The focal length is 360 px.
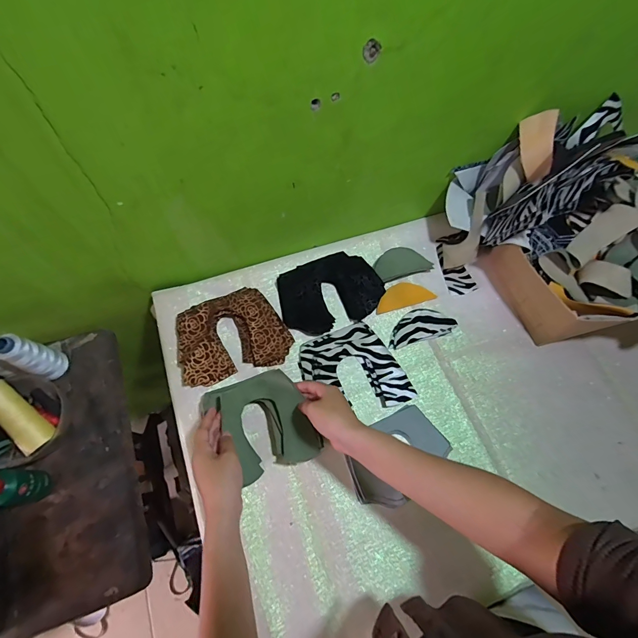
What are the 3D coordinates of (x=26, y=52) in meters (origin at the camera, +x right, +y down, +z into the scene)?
(-0.235, -0.214, 0.290)

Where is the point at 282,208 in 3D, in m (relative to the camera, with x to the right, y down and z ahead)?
(-0.057, -0.171, 0.560)

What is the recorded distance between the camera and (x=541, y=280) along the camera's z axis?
55.3cm

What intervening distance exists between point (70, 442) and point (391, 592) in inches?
19.73

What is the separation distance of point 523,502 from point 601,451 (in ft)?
1.018

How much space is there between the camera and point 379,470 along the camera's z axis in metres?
0.420

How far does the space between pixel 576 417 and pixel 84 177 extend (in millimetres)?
760

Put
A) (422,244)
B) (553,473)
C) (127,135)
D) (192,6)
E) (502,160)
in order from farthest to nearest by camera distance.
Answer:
(422,244) > (502,160) > (553,473) > (127,135) > (192,6)

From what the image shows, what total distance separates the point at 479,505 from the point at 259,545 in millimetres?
301

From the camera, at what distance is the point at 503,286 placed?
63.7cm

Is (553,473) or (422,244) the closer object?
(553,473)

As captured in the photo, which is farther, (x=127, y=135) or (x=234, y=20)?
(x=127, y=135)

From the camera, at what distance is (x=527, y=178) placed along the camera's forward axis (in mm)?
575

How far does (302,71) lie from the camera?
0.382m

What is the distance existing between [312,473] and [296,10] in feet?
1.804

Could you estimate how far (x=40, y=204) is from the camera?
420mm

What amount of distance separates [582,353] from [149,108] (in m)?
0.710

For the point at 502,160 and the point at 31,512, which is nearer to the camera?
the point at 31,512

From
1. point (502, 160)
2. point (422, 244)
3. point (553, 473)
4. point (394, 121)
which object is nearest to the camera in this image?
point (394, 121)

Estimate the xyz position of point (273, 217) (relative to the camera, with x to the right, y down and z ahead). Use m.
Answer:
(-0.072, -0.160, 0.569)

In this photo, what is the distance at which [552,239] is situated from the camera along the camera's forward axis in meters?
0.572

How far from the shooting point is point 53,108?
1.094ft

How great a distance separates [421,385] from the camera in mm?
588
